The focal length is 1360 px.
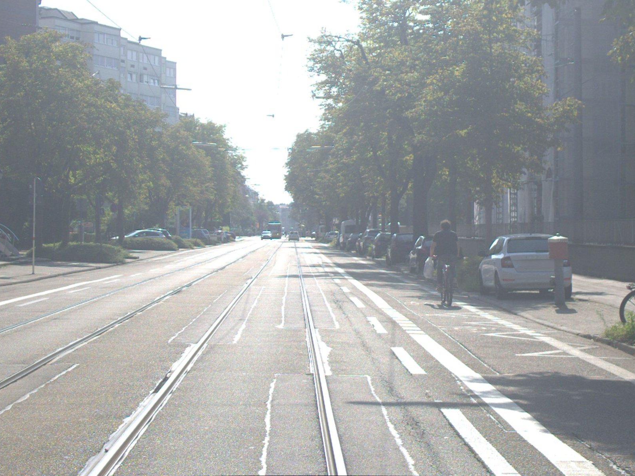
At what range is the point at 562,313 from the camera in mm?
25886

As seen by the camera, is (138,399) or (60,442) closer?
(60,442)

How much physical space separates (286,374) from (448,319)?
29.2 ft

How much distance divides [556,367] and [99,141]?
47.7 m

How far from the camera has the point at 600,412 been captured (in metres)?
11.8

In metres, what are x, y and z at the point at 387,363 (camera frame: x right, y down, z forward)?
(0.78, 1.40, 15.21)

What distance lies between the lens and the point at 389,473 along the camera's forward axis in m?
8.48

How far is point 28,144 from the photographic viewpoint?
60.9 m

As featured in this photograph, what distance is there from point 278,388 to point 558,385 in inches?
112

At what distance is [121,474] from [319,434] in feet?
6.09

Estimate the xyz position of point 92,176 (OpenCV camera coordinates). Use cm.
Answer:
(-1211, -329, 7304)

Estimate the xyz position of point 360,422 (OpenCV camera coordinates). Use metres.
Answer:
(0.34, 1.44, 10.71)

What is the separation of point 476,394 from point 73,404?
3.74 meters

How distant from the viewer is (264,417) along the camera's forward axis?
10.9 meters

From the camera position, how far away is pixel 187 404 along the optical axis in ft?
38.4

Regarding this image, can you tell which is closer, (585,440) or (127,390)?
(585,440)

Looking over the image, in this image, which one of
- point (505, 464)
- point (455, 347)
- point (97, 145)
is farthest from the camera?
point (97, 145)

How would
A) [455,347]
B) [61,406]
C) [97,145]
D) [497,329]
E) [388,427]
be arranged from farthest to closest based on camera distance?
[97,145], [497,329], [455,347], [61,406], [388,427]

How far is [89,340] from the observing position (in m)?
18.2

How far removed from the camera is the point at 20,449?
9269mm

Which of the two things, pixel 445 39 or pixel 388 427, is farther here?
pixel 445 39

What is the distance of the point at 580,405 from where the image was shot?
12.1 metres

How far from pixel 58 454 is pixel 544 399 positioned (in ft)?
16.6
